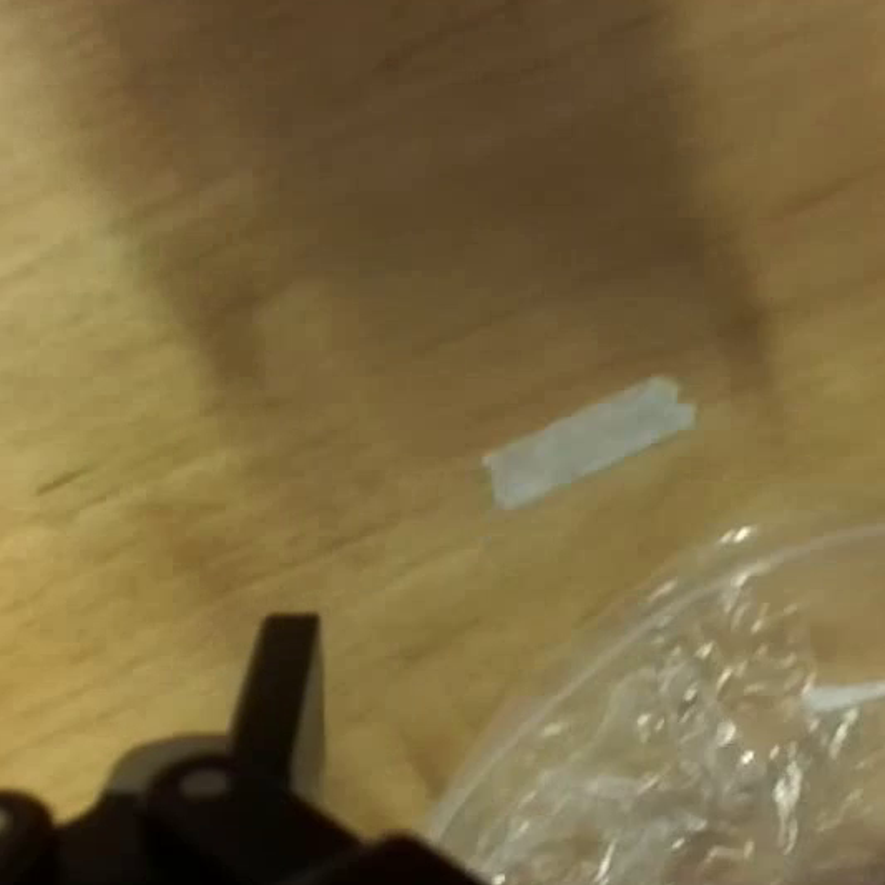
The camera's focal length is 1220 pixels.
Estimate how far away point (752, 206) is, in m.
0.218
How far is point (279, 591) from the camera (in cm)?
23.9
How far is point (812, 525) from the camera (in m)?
0.246
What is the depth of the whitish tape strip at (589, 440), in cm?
22.9
